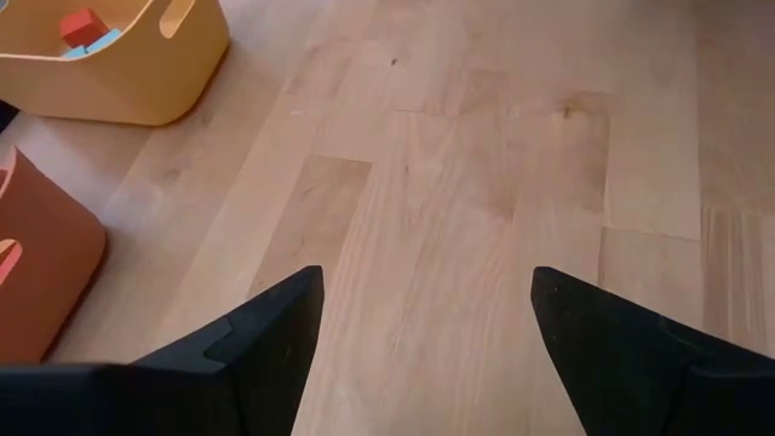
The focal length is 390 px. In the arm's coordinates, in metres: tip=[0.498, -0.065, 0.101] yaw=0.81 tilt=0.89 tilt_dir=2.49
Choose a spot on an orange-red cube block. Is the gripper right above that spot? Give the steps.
Orange-red cube block: at (81, 26)
Spot straight below the gripper: (438, 361)
Offset right in the image ~ -0.292 m
Offset up in the image ~ 0.281 m
Image right, in the arm's axes = (cos(yaw), sin(yaw)) = (cos(0.81), sin(0.81)) = (0.689, 0.724)
Image up, in the arm's axes = (-sin(yaw), cos(yaw)) = (-0.724, 0.689)
Move = offset right * image right + offset up * image up = -0.292 * (0.689, 0.724) + 0.281 * (-0.724, 0.689) = (-0.405, -0.018) m
New position = tip + move = (0.498, -0.065) + (-0.405, -0.018) = (0.093, -0.083) m
Length of the move = sqrt((-0.405)**2 + (-0.018)**2) = 0.405 m
Lined up (within 0.02 m)? 0.405 >= 0.02, so no
